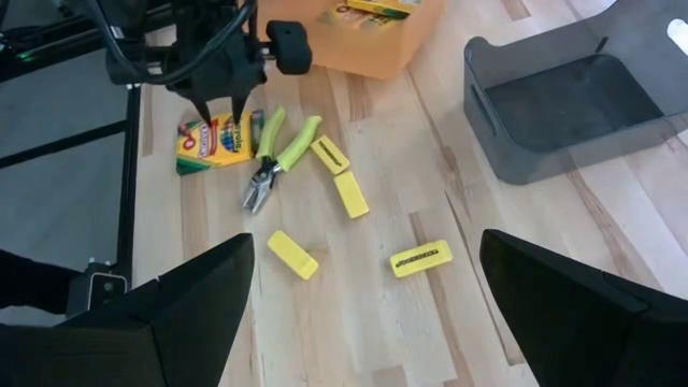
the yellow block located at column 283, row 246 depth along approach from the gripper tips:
22.4 centimeters
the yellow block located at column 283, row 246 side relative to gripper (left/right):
Left
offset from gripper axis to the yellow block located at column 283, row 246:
Left 7.3 centimeters, down 12.4 centimeters
